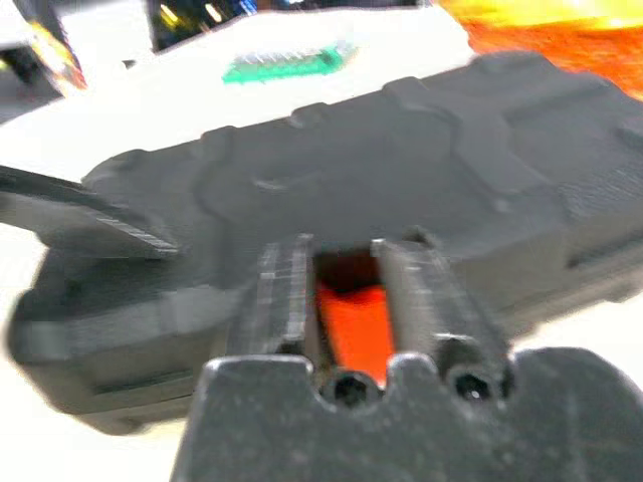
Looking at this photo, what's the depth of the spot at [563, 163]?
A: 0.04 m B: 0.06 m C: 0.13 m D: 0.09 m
C
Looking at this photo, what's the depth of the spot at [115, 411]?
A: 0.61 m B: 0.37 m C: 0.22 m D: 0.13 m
D
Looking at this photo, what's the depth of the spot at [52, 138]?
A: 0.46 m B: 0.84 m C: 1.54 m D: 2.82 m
A
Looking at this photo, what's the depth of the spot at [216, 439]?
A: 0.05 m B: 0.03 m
A
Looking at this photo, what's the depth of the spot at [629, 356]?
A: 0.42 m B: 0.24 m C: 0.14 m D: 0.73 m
C
